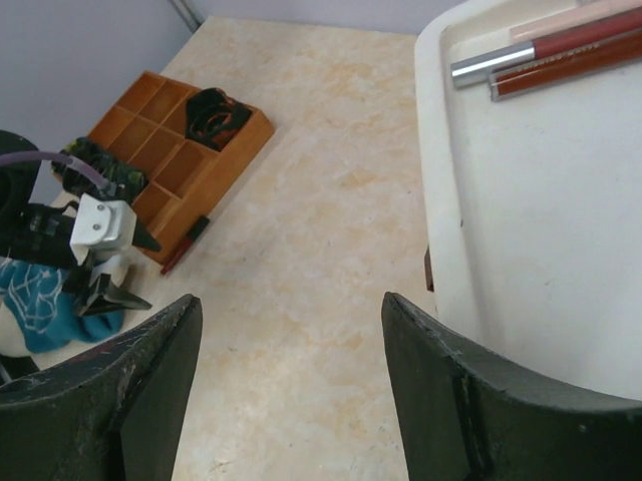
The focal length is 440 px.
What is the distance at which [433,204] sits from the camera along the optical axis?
0.665 feet

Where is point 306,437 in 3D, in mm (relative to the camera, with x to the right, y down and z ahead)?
(-15, 193, 423)

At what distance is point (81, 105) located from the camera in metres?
0.837

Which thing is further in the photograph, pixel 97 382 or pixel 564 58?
pixel 564 58

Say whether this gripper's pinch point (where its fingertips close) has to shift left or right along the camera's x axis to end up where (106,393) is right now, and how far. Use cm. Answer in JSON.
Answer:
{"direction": "left", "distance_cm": 2.7}

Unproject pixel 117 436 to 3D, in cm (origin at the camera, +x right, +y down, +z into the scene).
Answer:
(-3.7, 3.6, 7.7)

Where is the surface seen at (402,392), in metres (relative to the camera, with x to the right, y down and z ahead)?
(0.023, 0.043, 0.122)

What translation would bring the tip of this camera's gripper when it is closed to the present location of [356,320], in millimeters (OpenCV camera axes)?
(47, 63, 313)

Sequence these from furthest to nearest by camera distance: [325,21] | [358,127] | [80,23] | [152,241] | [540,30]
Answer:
[80,23] > [325,21] > [358,127] > [152,241] > [540,30]

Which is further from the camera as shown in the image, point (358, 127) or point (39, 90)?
point (39, 90)

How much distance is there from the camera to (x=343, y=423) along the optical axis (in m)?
0.416

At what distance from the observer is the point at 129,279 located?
0.624m

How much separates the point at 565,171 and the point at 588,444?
0.569 ft

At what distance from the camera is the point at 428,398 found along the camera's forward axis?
10.0 cm

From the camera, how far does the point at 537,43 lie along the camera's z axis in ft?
0.719

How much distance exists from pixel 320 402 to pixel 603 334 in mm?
319

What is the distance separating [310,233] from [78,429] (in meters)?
0.478

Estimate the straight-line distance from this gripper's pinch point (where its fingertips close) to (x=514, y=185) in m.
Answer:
0.121

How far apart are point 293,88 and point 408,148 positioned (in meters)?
0.244

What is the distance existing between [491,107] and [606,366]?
0.134 m

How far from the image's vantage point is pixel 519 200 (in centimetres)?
19.7

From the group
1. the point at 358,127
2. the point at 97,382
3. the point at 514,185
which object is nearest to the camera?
the point at 97,382

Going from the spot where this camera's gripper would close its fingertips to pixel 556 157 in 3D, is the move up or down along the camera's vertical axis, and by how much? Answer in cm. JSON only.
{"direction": "up", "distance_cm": 5.9}

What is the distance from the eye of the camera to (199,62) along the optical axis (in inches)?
33.04

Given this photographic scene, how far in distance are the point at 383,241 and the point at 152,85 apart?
0.574 meters

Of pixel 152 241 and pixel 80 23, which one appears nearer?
pixel 152 241

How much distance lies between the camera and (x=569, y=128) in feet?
0.670
